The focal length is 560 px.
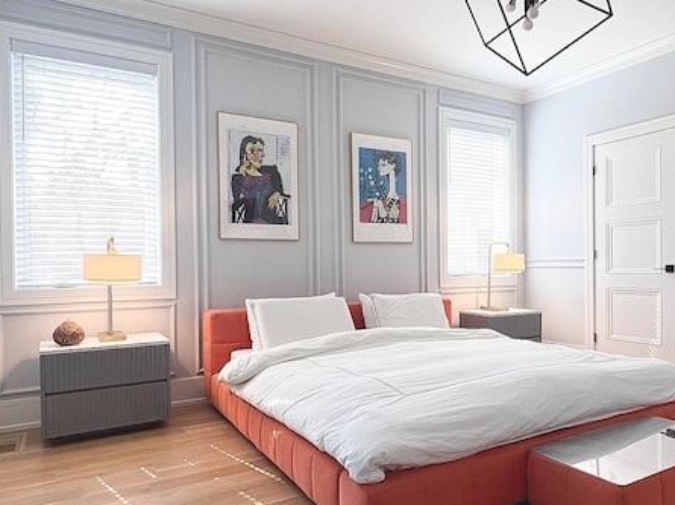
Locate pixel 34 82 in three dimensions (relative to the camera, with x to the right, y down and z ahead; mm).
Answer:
(-1913, -1085, 3718)

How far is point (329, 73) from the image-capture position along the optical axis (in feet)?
15.3

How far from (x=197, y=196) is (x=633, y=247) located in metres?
3.62

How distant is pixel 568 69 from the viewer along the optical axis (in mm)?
5020

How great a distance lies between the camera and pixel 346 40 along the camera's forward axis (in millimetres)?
4475

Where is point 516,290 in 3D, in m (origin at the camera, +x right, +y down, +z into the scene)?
(1.90, 0.40, 5.76)

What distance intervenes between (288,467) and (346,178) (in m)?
2.73

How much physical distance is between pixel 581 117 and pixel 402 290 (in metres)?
2.39

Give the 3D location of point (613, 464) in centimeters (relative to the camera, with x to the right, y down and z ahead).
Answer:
(102, 79, 201)

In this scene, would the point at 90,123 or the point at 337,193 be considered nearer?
the point at 90,123

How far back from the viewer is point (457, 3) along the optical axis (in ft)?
12.4

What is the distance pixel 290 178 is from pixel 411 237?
1283 millimetres

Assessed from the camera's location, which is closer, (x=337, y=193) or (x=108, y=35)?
(x=108, y=35)

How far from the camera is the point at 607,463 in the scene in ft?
6.64

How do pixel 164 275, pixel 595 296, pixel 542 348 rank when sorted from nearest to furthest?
1. pixel 542 348
2. pixel 164 275
3. pixel 595 296

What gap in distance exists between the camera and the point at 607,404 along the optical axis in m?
2.46

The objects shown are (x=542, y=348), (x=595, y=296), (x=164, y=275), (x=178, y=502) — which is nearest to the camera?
(x=178, y=502)

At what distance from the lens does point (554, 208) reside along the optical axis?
5389 mm

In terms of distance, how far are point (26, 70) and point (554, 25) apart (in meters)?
3.64

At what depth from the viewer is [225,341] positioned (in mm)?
3935

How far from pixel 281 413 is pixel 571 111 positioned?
13.7 feet

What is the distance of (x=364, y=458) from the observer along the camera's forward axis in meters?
1.93

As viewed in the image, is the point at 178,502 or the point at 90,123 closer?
the point at 178,502
